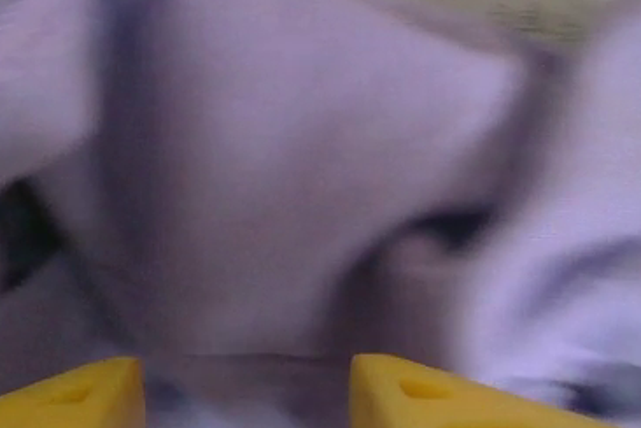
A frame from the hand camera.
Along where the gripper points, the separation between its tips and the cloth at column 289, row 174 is 3.3 cm.
